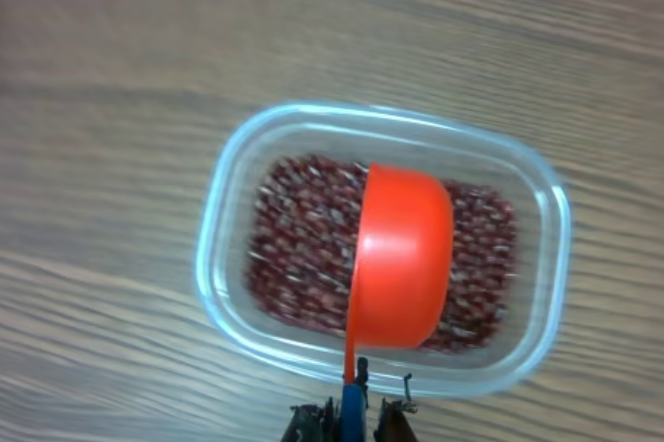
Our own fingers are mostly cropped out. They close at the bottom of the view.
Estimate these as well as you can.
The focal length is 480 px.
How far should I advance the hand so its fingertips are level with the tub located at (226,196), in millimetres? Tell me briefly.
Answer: 127 millimeters more.
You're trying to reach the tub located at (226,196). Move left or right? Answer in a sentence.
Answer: For the tub located at (226,196), it's left.
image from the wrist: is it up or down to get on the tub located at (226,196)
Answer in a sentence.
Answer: Shift up, then it points at the tub located at (226,196).
